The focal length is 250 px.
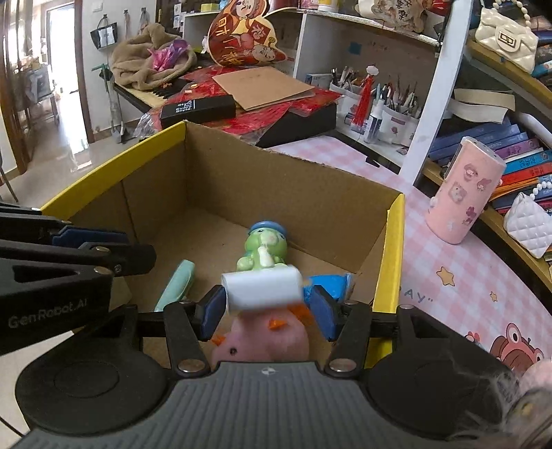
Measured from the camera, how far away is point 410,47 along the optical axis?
0.54 meters

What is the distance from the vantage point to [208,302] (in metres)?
0.11

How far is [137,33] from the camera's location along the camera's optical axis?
1.56 meters

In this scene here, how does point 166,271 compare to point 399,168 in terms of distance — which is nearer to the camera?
point 166,271

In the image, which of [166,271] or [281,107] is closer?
[166,271]

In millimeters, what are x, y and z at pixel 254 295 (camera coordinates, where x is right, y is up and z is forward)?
(-7, -36, 138)

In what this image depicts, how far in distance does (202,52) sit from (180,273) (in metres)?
1.14

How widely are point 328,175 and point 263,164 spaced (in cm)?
6.5

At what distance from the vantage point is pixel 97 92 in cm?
168.8

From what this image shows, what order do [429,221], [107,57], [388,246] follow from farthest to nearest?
[107,57] → [429,221] → [388,246]

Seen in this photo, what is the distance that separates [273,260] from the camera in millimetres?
233

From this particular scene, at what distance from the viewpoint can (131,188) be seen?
223mm

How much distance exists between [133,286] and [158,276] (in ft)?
0.10

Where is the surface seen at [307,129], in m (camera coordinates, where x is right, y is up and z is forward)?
(0.092, 0.226, 0.544)

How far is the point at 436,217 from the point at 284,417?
1.377ft

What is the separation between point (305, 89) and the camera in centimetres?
54.0

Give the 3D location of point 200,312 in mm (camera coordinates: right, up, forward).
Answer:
(-27, -33, 99)

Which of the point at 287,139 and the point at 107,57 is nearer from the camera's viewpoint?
the point at 287,139

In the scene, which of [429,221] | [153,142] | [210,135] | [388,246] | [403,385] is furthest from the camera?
[429,221]

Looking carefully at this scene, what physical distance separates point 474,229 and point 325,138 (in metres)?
0.39

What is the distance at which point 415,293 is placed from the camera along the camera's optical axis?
27.4 cm

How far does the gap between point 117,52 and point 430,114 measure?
112.0 cm

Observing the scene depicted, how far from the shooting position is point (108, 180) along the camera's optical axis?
0.627 feet
